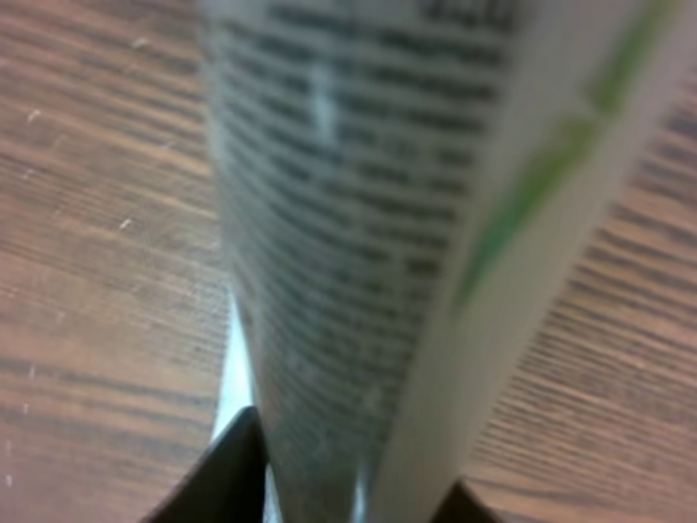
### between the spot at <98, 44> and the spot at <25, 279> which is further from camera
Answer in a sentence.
From the camera's viewpoint, the farther of the spot at <98, 44> and the spot at <25, 279> is the spot at <25, 279>.

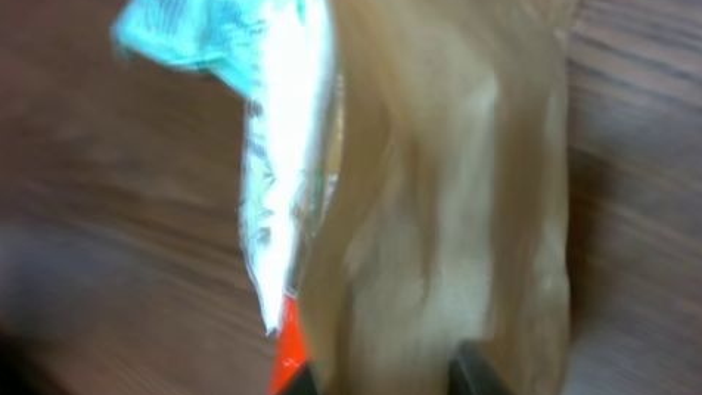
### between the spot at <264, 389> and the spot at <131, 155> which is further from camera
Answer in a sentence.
From the camera's viewpoint, the farther of the spot at <264, 389> and the spot at <131, 155> is the spot at <131, 155>.

